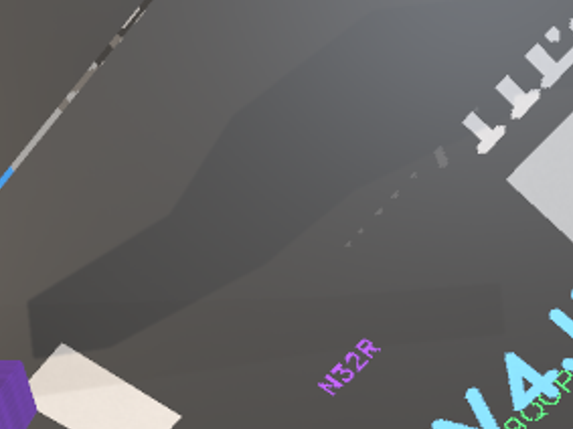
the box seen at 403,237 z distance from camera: 118 mm.
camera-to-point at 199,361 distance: 125 mm.
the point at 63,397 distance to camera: 127 mm.
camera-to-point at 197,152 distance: 113 mm.
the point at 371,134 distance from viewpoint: 112 mm.
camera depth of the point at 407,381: 127 mm.
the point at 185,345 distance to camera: 124 mm.
